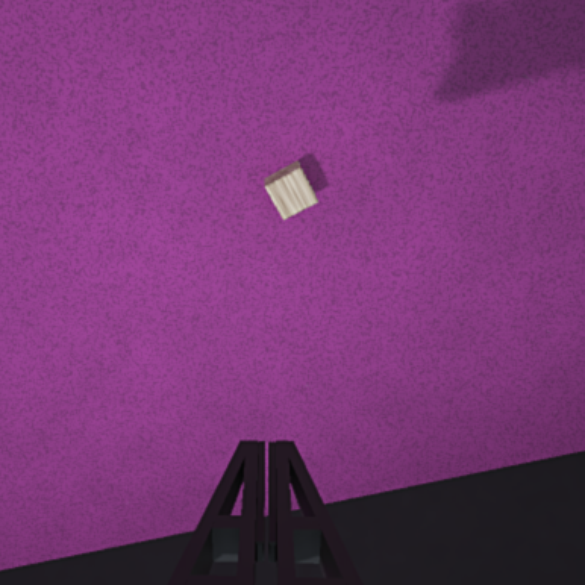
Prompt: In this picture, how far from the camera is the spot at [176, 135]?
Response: Maybe 33.4 centimeters.

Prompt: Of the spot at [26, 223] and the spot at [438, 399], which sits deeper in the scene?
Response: The spot at [438, 399], I'd say.

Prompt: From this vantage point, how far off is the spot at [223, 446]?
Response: About 46.0 centimeters from the camera.

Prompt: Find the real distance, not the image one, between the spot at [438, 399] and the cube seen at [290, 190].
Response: Somewhere around 24.2 centimeters.

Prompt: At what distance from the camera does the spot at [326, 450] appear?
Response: Maybe 46.9 centimeters.

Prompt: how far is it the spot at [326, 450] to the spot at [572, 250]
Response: It's about 27.0 centimeters.

